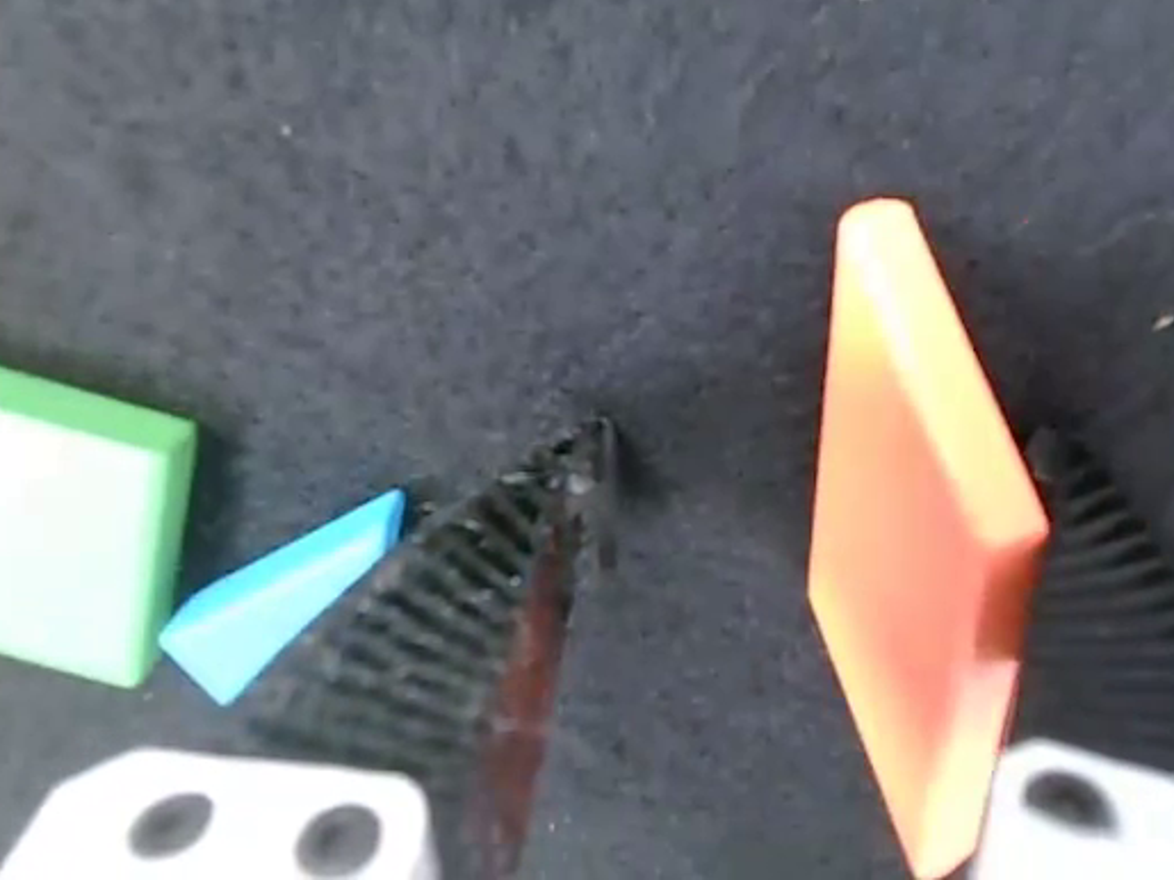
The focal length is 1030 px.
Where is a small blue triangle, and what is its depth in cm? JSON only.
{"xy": [281, 596], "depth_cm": 12.2}
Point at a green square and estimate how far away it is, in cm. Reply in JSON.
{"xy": [62, 516], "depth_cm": 11.7}
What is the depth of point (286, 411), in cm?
12.1
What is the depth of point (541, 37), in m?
0.101
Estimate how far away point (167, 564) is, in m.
0.123
